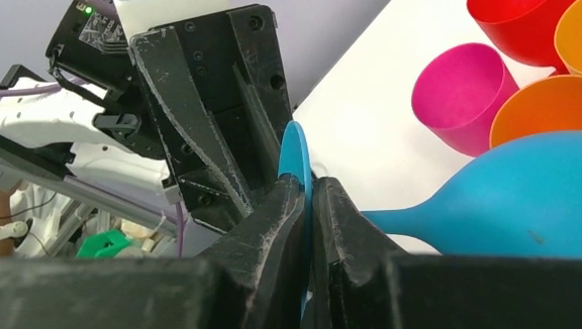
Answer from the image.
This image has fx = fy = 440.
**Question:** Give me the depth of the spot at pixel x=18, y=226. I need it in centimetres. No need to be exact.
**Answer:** It's roughly 138 centimetres from the lens.

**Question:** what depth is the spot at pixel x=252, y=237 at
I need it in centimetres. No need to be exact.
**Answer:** Estimated at 9 centimetres.

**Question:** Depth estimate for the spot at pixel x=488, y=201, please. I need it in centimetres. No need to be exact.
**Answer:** I'd estimate 16 centimetres.

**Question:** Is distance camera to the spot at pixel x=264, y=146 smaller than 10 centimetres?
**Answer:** no

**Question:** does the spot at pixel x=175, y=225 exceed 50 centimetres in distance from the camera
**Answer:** yes

